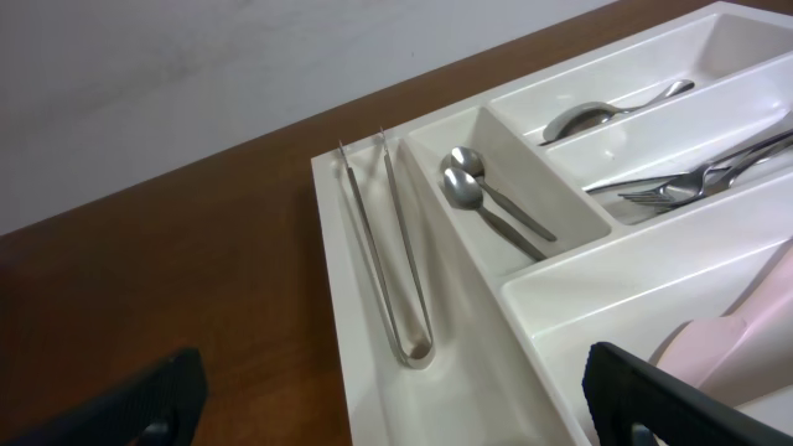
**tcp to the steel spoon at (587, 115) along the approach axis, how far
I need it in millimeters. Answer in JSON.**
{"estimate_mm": 320}

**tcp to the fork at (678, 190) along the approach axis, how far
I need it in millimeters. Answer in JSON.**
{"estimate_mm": 210}

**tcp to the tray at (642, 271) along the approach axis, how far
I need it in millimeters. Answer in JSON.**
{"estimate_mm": 136}

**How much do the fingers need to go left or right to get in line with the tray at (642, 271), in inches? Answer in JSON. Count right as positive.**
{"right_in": 5.9}

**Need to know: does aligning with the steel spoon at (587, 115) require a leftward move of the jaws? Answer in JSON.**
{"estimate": false}

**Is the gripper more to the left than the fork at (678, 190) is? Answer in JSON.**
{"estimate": true}

